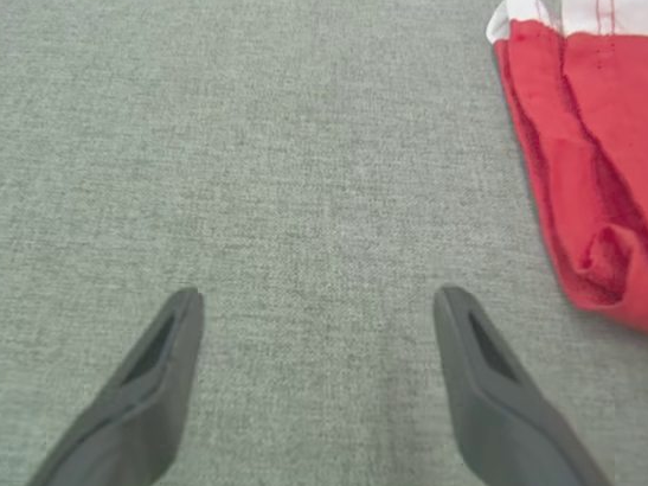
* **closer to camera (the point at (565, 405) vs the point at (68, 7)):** The point at (565, 405).
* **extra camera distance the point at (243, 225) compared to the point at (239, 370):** 0.026 meters.
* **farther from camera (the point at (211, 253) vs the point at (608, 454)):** The point at (211, 253).
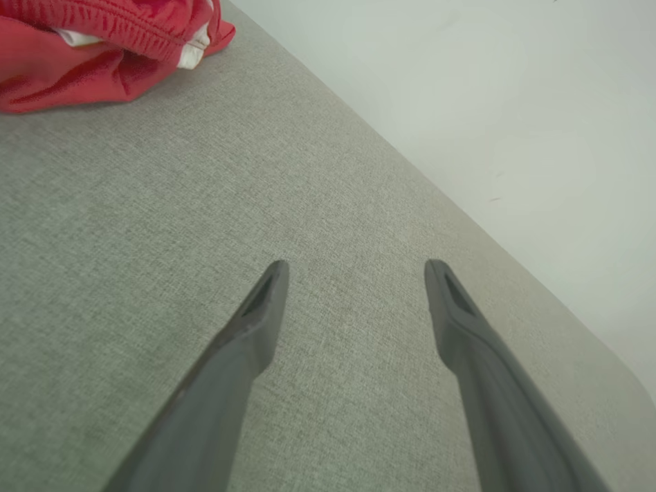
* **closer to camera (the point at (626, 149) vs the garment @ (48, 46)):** The garment @ (48, 46).
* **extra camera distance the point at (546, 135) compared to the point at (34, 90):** 0.384 meters.
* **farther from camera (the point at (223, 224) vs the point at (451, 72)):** The point at (451, 72).
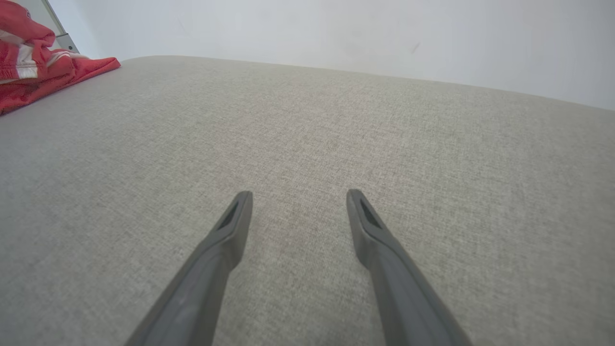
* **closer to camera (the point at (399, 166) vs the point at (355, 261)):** The point at (355, 261).
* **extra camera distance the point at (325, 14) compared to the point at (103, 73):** 0.097 meters.
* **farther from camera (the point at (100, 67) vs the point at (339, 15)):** The point at (339, 15).
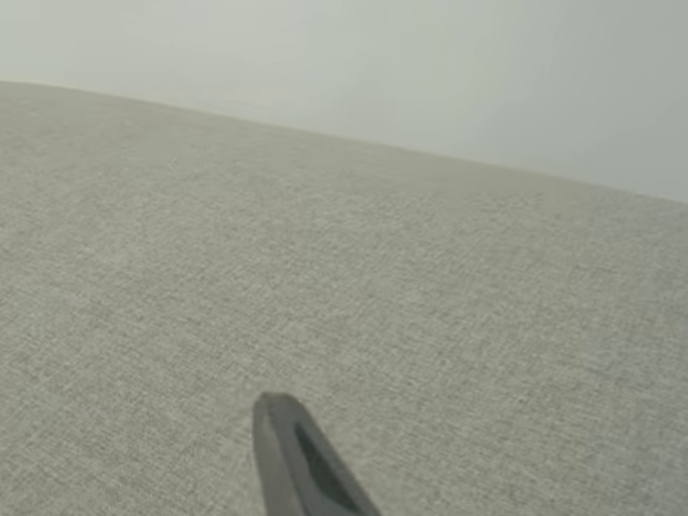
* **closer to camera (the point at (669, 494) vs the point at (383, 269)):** The point at (669, 494).
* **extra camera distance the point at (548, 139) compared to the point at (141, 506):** 0.414 meters.
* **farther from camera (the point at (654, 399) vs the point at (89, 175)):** The point at (89, 175).
